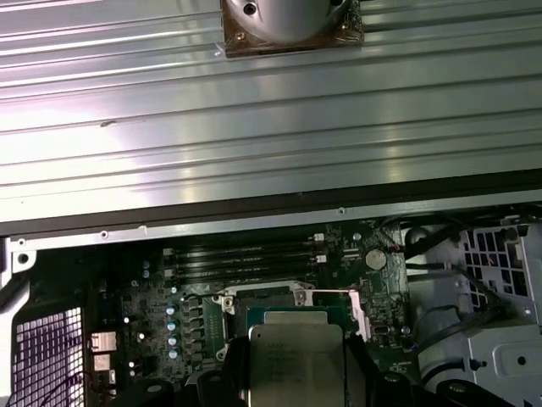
Which is further off, the point at <376, 125> or the point at <408, 211>?
Answer: the point at <376, 125>
Give an estimate of the distance between the point at <336, 180> and the point at <359, 292>.
Answer: 125 millimeters
how far away is the point at <376, 125> from the point at <277, 25>
Answer: 155 millimeters
